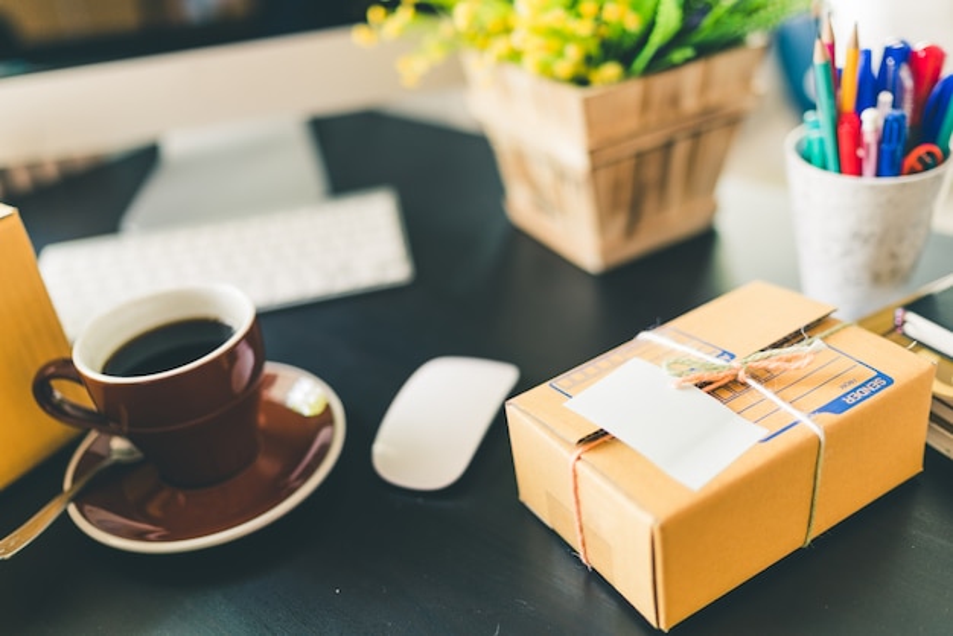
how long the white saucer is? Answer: 14.9 cm.
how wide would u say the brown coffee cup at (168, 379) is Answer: 11.4 cm.
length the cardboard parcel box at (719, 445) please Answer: 19.9 cm.
